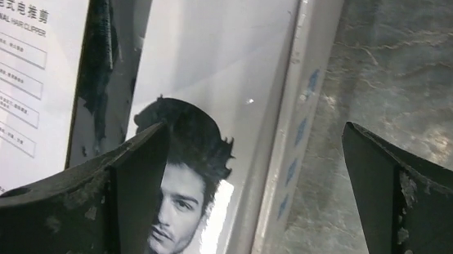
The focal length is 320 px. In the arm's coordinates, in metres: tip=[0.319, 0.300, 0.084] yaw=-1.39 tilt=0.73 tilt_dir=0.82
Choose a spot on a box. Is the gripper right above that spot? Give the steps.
Box: at (133, 28)
Where the gripper would land: (255, 130)
Gap right in the image ~ -0.068 m
Gap up in the image ~ 0.044 m
Image right, in the arm's axes = (cos(yaw), sin(yaw)) = (cos(-1.39), sin(-1.39)) = (0.180, -0.984)
Image up, in the arm's axes = (-sin(yaw), cos(yaw)) = (0.984, 0.180)
Move = gap right * image right + gap up * image up = -0.068 * (0.180, -0.984) + 0.044 * (0.984, 0.180) = (0.031, 0.075) m
Target = tip + move = (0.319, 0.300) + (0.031, 0.075) = (0.350, 0.375) m
Distance to move = sqrt(0.031**2 + 0.075**2) = 0.081 m
Lined up (within 0.02 m)? 0.081 >= 0.02, so no
